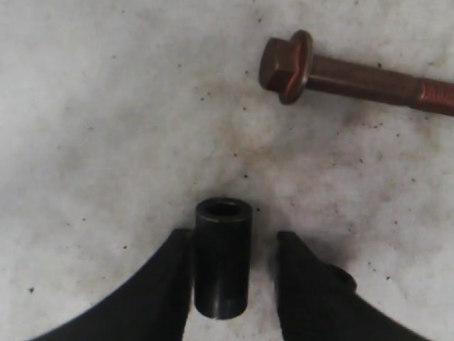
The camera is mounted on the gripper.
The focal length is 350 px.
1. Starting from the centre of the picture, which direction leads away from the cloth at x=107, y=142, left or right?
right
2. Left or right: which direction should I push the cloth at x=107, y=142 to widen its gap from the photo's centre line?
left
